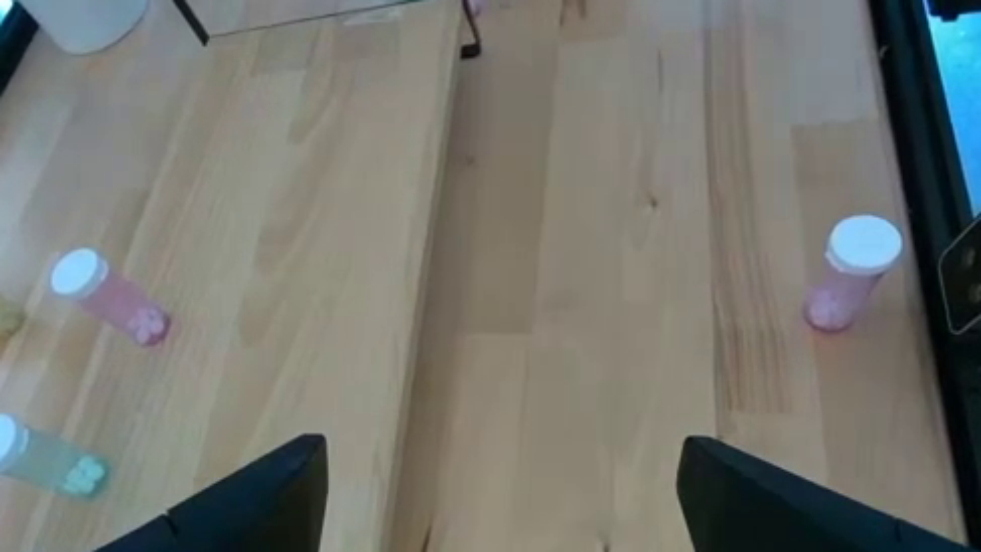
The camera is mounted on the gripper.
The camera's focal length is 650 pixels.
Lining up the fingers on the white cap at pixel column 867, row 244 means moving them 168 mm to the right and 10 mm up.
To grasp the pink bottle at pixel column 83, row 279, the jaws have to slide left.
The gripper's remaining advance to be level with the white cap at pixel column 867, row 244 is 176 mm.
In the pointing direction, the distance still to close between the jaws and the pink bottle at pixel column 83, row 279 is 217 mm.
